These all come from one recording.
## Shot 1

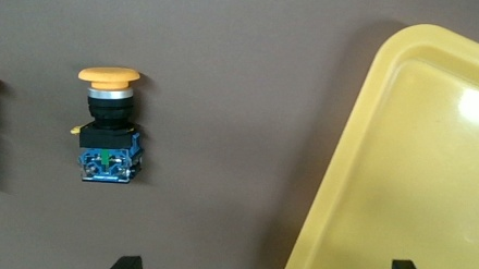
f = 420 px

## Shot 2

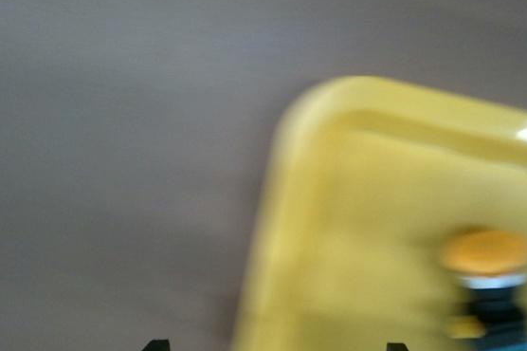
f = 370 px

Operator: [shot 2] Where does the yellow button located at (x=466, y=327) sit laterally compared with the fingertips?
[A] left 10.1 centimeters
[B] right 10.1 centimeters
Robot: B
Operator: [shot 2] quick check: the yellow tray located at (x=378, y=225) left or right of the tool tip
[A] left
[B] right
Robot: B
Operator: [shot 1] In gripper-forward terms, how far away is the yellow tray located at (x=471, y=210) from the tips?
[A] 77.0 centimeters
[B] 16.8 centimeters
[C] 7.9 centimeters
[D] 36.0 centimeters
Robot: B
